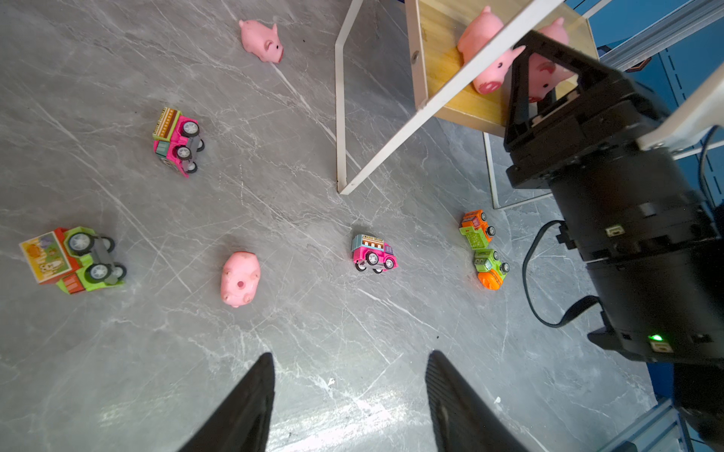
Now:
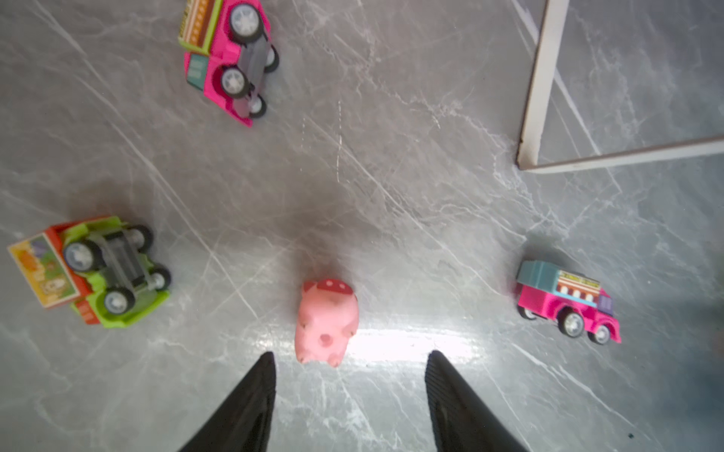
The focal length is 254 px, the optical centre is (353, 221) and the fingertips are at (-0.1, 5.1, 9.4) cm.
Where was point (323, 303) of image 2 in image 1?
[238, 259]
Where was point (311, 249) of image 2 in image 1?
[228, 243]
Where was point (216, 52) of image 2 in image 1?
[174, 140]
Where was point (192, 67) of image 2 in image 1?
[160, 146]
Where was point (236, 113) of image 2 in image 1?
[183, 168]
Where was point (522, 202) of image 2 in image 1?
[345, 210]
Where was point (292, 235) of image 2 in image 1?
[215, 236]
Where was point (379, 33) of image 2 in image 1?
[258, 135]
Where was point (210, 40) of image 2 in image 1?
[171, 135]
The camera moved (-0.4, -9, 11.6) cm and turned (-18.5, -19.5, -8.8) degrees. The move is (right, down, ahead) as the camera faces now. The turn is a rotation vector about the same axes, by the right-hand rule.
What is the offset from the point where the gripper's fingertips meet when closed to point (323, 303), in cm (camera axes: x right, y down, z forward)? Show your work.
Same point in image 1: (238, 259)
Lens distortion: small
Corrected for the turn = (238, 259) rotated by (18.5, 19.5, 8.8) degrees = (333, 166)
Shift in y = 166 − 303 = -137 px
Pixels from centre = 166 − 221 = -55 px
Depth = (focal length × move down − pixels from centre × move ahead) ÷ shift = (254 × (-9) − (-55) × 11.6) ÷ (-137) = (-2286 − (-638)) ÷ (-137) = -1648 ÷ (-137) = 12.0 cm
Right of the camera ≈ -1.4 cm
Down from the camera ≈ 3.6 cm
Offset = (right, down, depth) − fingertips = (-1.4, 3.6, 12.0) − (-0.1, 5.1, 9.4) = (-1.3, -1.5, 2.6) cm
Between the fingers? no
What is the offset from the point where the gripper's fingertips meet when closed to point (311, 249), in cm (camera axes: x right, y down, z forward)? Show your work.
Same point in image 1: (228, 243)
Lens distortion: small
Corrected for the turn = (228, 243) rotated by (18.5, 19.5, 8.8) degrees = (326, 149)
Shift in y = 149 − 249 = -100 px
Pixels from centre = 149 − 221 = -72 px
Depth = (focal length × move down − pixels from centre × move ahead) ÷ shift = (254 × (-9) − (-72) × 11.6) ÷ (-100) = (-2286 − (-835.2)) ÷ (-100) = -1450.8 ÷ (-100) = 14.5 cm
Right of the camera = (x − centre x) × depth ÷ focal length = (311 − 353) × 14.5 ÷ 254 = -2.4 cm
Down from the camera = (y − centre y) × depth ÷ focal length = (249 − 221) × 14.5 ÷ 254 = 1.6 cm
Offset = (right, down, depth) − fingertips = (-2.4, 1.6, 14.5) − (-0.1, 5.1, 9.4) = (-2.3, -3.5, 5.1) cm
Between the fingers? no
